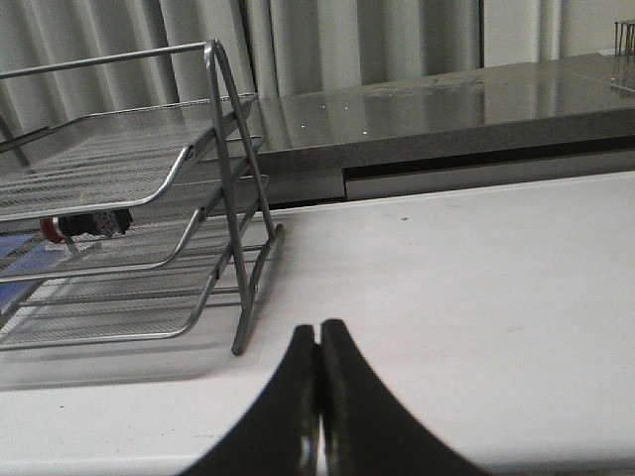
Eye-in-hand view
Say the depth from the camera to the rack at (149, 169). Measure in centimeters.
48.0 centimeters

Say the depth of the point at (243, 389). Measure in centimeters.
41.0 centimeters

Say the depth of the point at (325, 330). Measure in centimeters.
11.2 centimeters

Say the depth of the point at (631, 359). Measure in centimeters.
37.7 centimeters

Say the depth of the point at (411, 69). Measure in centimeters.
123.7 centimeters

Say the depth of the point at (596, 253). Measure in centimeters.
52.5 centimeters

